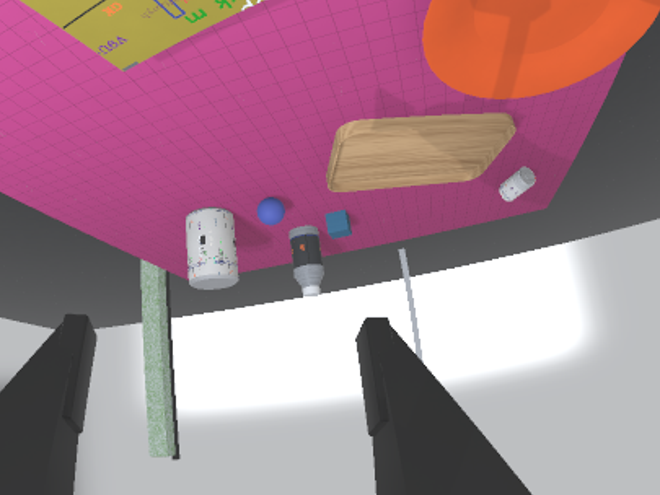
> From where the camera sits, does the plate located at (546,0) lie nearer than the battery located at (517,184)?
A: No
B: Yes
B: Yes
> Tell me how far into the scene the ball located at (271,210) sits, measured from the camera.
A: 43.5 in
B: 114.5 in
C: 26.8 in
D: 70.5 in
C: 26.8 in
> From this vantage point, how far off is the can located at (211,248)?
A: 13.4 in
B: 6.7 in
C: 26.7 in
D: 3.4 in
C: 26.7 in
